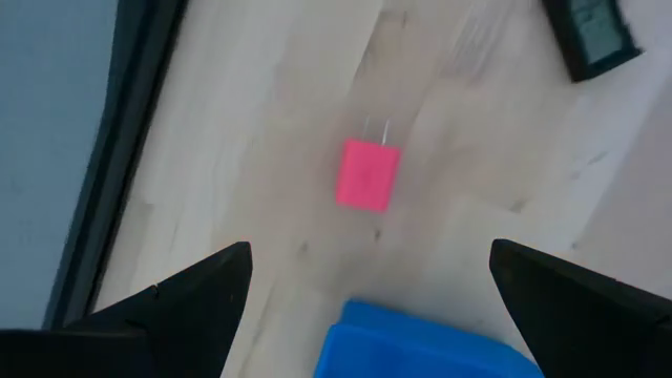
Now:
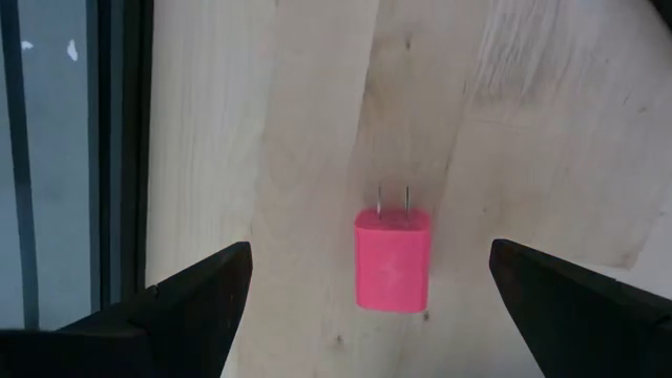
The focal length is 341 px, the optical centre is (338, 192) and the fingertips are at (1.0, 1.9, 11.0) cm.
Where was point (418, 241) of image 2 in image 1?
[391, 154]
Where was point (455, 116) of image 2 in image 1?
[427, 80]
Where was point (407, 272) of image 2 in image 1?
[379, 177]
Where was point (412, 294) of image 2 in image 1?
[378, 196]
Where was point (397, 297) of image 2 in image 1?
[367, 195]
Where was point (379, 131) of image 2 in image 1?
[371, 80]
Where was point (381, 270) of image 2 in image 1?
[360, 172]
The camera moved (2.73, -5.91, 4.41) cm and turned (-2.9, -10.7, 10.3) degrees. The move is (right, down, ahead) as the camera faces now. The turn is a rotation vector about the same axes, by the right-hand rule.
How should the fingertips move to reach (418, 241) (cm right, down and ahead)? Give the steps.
Match in image 1: (391, 154)
Lens distortion: small
Corrected for the turn = (391, 154) rotated by (2.9, 10.7, -10.3) degrees = (449, 119)
Disparity in y = 119 - 241 = -122 px
Pixels from centre = 119 - 192 = -73 px
Depth = (focal length × move down - pixels from centre × move ahead) / disparity = (341 × (-5.91) - (-73) × 4.41) / (-122) = (-2015.31 - (-321.93)) / (-122) = -1693.38 / (-122) = 13.9 cm
Right of the camera = (x - centre x) × depth / focal length = (418 - 338) × 13.9 / 341 = 3.3 cm
Down from the camera = (y - centre y) × depth / focal length = (241 - 192) × 13.9 / 341 = 2.0 cm
From the fingertips = (right, down, depth) - fingertips = (3.3, 2.0, 13.9) - (1.0, 1.9, 11.0) = (2.3, 0.1, 2.9) cm
Would closing now pinch that exact spot? no
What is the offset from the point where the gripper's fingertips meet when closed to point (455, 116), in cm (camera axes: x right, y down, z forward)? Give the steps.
Match in image 1: (427, 80)
Lens distortion: small
Corrected for the turn = (427, 80) rotated by (2.9, 10.7, -10.3) degrees = (476, 31)
Disparity in y = 31 - 116 = -85 px
Pixels from centre = 31 - 192 = -161 px
Depth = (focal length × move down - pixels from centre × move ahead) / disparity = (341 × (-5.91) - (-161) × 4.41) / (-85) = (-2015.31 - (-710.01)) / (-85) = -1305.3 / (-85) = 15.4 cm
Right of the camera = (x - centre x) × depth / focal length = (455 - 338) × 15.4 / 341 = 5.3 cm
Down from the camera = (y - centre y) × depth / focal length = (116 - 192) × 15.4 / 341 = -3.4 cm
From the fingertips = (right, down, depth) - fingertips = (5.3, -3.4, 15.4) - (1.0, 1.9, 11.0) = (4.3, -5.3, 4.4) cm
Would closing now pinch that exact spot? no
